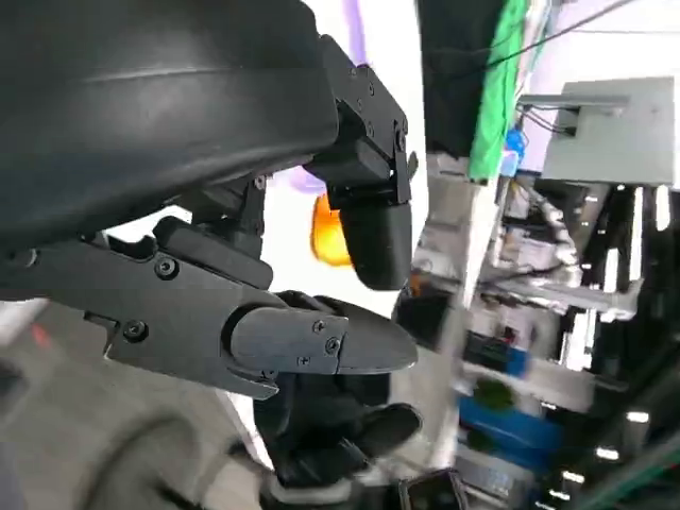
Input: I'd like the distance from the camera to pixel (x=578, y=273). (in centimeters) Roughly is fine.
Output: Its depth is about 213 centimeters.
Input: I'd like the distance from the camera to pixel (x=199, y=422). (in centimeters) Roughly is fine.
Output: Its depth is about 137 centimeters.
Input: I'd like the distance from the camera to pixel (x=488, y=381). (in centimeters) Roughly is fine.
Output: Its depth is about 440 centimeters.
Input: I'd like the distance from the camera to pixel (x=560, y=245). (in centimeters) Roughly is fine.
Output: Its depth is about 215 centimeters.
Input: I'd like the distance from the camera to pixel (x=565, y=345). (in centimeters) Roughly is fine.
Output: Its depth is about 419 centimeters.
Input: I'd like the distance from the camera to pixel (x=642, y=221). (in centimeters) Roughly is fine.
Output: Its depth is about 372 centimeters.
